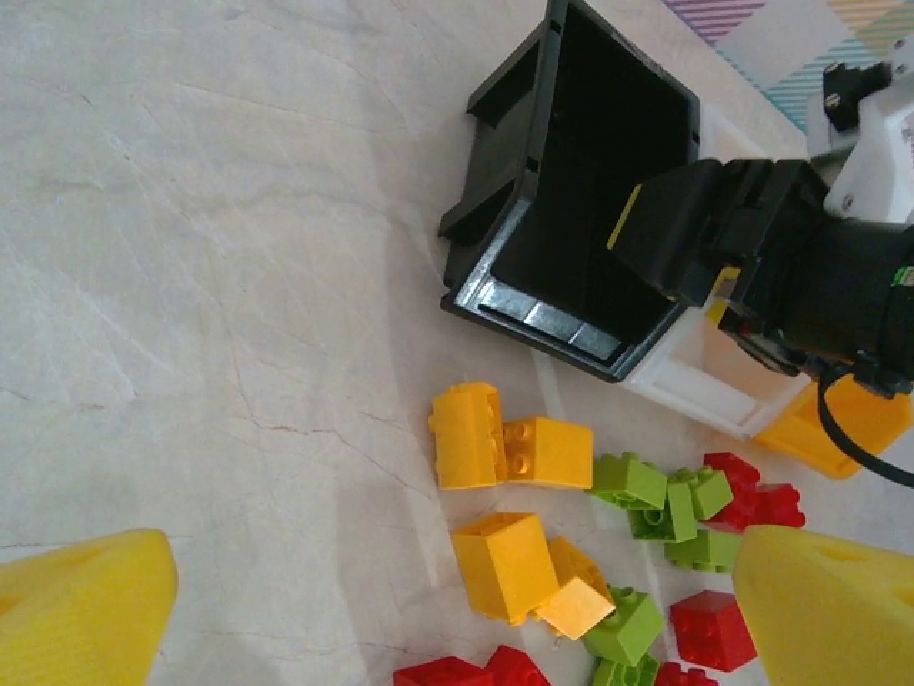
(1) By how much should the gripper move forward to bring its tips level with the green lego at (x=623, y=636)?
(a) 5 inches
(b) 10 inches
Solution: a
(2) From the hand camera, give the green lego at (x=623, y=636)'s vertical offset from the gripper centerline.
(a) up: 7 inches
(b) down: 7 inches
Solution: b
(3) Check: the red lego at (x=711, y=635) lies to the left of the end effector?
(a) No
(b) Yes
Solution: a
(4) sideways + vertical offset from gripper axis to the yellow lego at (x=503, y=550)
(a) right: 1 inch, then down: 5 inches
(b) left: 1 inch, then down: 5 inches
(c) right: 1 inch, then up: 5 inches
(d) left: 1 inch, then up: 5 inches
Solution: a
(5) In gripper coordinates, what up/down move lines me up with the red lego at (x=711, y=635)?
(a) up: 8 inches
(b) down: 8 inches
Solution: b
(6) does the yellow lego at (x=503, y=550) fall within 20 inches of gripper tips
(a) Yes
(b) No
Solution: a
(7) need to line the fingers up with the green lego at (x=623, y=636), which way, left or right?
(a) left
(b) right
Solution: b
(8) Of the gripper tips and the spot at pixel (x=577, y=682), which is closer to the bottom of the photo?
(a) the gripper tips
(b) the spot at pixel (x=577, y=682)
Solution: b
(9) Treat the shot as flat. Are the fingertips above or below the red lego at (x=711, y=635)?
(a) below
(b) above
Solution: b
